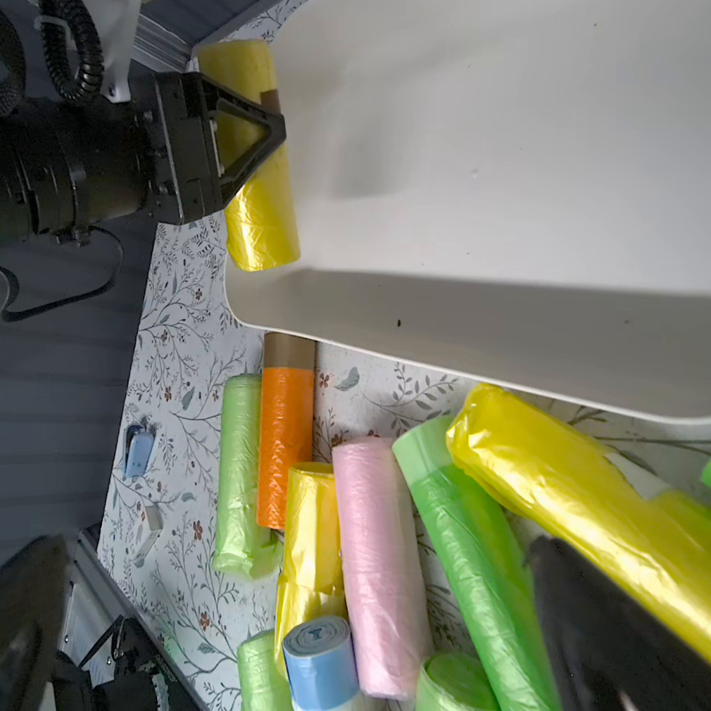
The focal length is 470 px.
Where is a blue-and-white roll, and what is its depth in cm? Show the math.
Position in the image: (317, 654)
Edges: (290, 686), (355, 668)
Apparent span = √((355 - 290)² + (686 - 668)²) = 67 px
Actual span ≈ 4.0 cm
Distance = focal length × actual span / apparent span = 470 × 4.0 / 67 = 28.1 cm
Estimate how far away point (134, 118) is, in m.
0.22
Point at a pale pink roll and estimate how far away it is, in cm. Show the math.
Position in the image: (382, 572)
Edges: (343, 575), (419, 564)
Apparent span = √((419 - 343)² + (575 - 564)²) = 77 px
Actual span ≈ 4.7 cm
Distance = focal length × actual span / apparent span = 470 × 4.7 / 77 = 28.7 cm
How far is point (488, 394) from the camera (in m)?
0.26
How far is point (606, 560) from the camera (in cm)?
20.7
